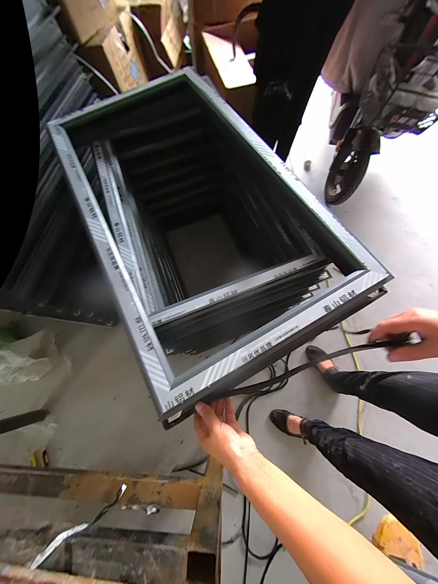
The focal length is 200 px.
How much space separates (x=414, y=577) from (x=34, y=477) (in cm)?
127.9

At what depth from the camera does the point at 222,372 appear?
0.341 meters

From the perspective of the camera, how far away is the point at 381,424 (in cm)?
93.1

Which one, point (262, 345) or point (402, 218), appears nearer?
point (262, 345)

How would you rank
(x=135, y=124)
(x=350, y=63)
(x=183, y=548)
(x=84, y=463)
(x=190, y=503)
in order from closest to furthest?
(x=183, y=548)
(x=190, y=503)
(x=135, y=124)
(x=84, y=463)
(x=350, y=63)

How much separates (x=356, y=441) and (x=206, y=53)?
196.4 centimetres

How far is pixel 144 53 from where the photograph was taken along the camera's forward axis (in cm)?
100.9

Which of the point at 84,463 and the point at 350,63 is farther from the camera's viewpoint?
the point at 350,63

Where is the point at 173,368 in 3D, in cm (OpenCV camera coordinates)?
(-23.9, 40.8, 105.3)

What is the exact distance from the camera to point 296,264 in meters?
0.480

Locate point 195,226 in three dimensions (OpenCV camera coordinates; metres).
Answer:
(-0.177, -0.482, 1.470)

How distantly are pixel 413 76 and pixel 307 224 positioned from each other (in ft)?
4.080

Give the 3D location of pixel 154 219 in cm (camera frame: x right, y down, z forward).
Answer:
(-40.7, -46.2, 126.1)

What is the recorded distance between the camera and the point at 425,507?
0.367 metres

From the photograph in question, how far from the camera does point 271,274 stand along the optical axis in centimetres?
47.7

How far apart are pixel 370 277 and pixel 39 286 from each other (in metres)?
1.118

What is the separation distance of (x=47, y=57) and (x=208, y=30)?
1169 mm

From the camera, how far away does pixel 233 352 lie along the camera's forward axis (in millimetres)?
350

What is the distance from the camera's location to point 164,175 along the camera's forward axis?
1082 millimetres

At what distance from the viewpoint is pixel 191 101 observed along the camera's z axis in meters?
0.740

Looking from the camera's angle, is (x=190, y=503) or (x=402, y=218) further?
(x=402, y=218)

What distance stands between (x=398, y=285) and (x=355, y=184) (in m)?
0.668

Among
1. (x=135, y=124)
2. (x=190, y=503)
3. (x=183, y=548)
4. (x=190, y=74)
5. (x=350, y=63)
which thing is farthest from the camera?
(x=350, y=63)
